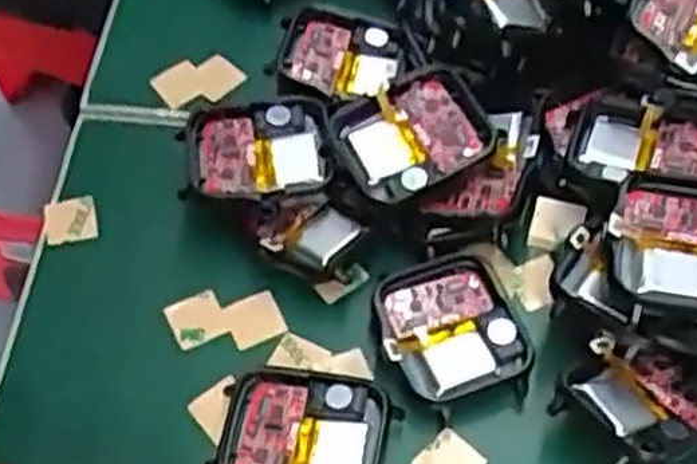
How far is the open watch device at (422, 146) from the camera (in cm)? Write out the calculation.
Opposite edges: (342, 168), (476, 101)
Real size ≈ 4.4 cm
Size in the image = √((476 − 342)² + (168 − 101)²) = 150 px
Focal length ≈ 980 px
Depth = focal length × real size / size in the image = 980 × 4.4 / 150 = 28.7 cm
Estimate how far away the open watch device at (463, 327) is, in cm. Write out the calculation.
Opposite edges: (447, 256), (518, 404)
Real size ≈ 4.7 cm
Size in the image = √((518 − 447)² + (404 − 256)²) = 164 px
Depth = focal length × real size / size in the image = 980 × 4.7 / 164 = 28.1 cm
